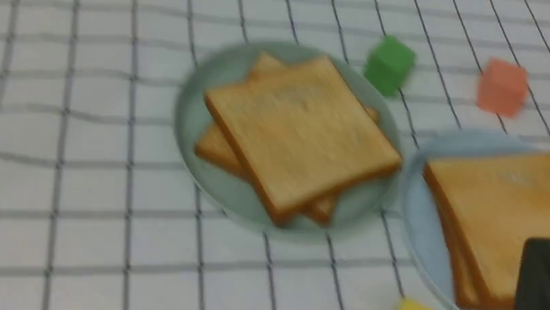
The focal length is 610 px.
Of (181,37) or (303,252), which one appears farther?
(181,37)

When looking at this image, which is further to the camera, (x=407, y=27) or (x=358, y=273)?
(x=407, y=27)

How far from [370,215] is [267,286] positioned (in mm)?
102

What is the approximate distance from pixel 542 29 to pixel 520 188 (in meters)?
0.29

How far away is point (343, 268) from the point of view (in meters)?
0.46

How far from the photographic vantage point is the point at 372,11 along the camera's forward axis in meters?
0.65

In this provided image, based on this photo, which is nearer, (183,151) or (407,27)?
(183,151)

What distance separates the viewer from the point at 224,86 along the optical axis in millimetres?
502

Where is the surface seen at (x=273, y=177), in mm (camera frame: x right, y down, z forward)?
(-1, 17, 456)

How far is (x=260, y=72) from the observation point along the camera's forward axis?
21.23 inches

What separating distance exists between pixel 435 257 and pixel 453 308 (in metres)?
0.04

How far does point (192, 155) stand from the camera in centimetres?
49.3

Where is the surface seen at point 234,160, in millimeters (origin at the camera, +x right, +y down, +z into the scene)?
(-31, 4, 479)

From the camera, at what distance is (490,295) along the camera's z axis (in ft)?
1.39

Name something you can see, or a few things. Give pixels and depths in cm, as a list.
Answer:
- sandwich (508, 211): 46.7 cm

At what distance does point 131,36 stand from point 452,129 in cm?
30.7

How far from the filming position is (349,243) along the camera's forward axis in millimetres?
472

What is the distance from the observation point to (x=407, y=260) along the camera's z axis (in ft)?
1.55
